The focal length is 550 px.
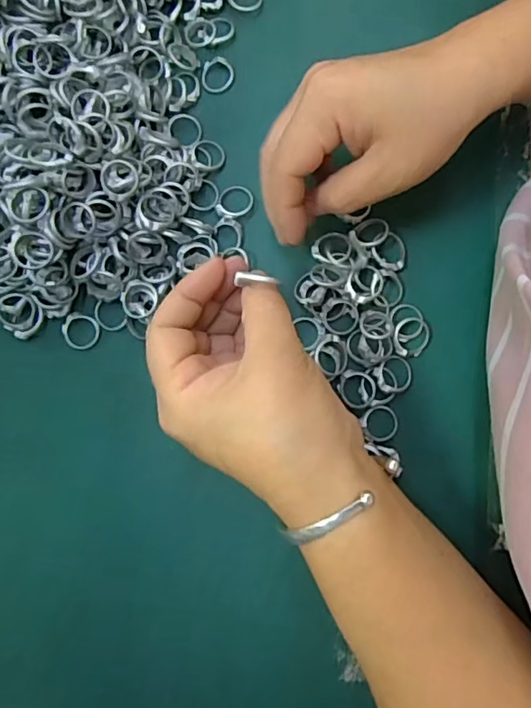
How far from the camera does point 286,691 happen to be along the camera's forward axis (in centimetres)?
30.8

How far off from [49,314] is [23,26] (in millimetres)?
162

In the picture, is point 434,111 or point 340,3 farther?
point 340,3

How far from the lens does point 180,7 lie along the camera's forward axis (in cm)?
32.8

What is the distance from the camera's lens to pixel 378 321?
1.015ft

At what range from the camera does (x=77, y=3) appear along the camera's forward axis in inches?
11.59

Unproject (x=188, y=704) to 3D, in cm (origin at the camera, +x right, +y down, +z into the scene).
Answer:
(-3.7, 17.6, 31.3)

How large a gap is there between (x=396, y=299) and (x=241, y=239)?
97 millimetres

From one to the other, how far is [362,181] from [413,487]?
0.543 feet

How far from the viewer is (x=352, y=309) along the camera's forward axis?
0.31 meters

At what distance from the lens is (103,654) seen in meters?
0.32

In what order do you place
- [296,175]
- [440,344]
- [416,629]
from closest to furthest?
[416,629], [296,175], [440,344]

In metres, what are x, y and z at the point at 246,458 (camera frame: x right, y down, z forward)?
(-0.006, 0.038, 0.221)

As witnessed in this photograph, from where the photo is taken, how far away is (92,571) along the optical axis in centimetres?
32.2

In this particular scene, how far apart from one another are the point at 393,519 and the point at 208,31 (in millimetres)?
298

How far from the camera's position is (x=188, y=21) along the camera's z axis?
327 mm

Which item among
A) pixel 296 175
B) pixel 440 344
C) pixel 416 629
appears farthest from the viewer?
pixel 440 344

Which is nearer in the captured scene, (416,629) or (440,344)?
(416,629)

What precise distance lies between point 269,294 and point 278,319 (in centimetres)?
1.7

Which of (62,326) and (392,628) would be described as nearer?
(392,628)

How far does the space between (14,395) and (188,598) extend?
148 millimetres

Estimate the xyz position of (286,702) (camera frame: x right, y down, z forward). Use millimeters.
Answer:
(13, 174, 307)

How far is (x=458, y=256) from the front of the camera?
30.8 cm
